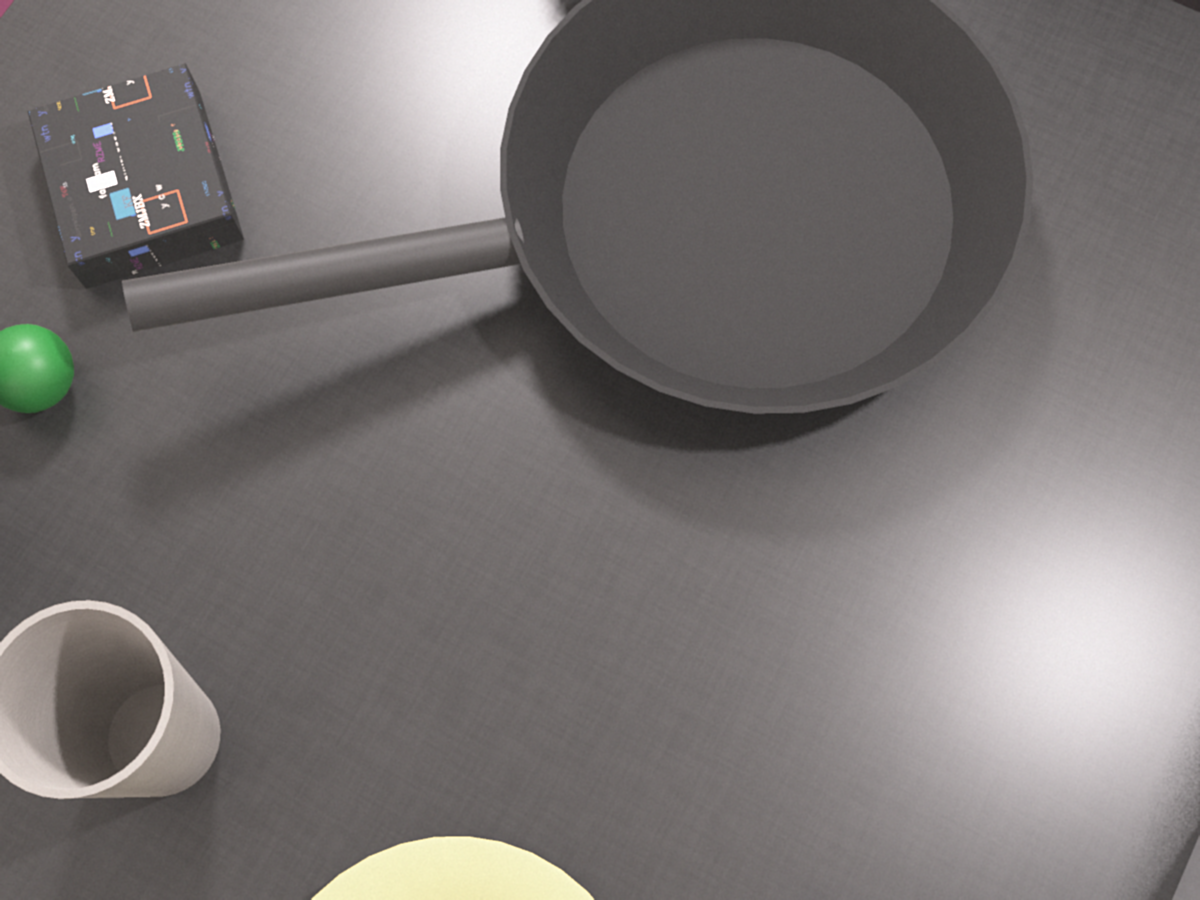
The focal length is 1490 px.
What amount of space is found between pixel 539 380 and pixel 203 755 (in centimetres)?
22.1

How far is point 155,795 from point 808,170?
0.409 m

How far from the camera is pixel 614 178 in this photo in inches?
28.19

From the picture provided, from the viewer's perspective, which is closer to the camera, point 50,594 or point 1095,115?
point 50,594

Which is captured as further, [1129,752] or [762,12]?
[762,12]

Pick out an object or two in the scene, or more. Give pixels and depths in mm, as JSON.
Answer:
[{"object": "cup", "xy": [99, 707], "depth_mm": 623}, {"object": "pan", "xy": [722, 200], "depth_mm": 712}]

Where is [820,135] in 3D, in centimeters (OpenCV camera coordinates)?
(10.7, -15.2, 72.2)

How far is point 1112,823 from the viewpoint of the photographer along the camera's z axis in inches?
24.51

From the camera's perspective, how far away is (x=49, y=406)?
671mm

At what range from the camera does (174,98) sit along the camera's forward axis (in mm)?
706

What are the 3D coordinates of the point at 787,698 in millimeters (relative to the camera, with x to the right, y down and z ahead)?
(81, 107, 641)

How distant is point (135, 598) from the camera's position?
658 mm

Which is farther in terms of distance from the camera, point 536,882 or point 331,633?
point 331,633

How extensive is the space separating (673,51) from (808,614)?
28.7 cm

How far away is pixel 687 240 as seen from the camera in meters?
0.705

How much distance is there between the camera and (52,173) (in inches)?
27.34

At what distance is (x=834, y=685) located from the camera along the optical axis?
642mm

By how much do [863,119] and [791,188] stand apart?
52 millimetres
